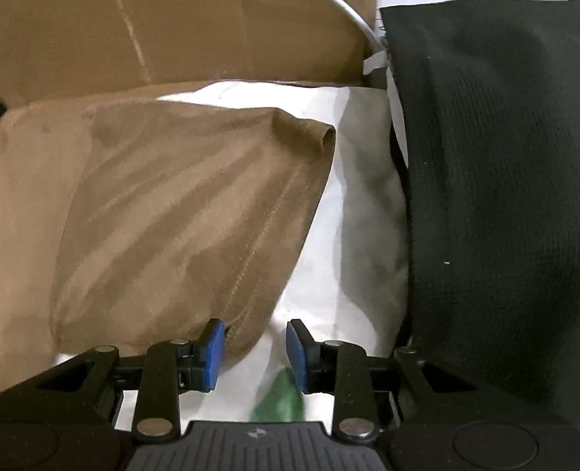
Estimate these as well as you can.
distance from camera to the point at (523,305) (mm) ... 110
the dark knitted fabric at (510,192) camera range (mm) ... 120
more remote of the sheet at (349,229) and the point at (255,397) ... sheet at (349,229)
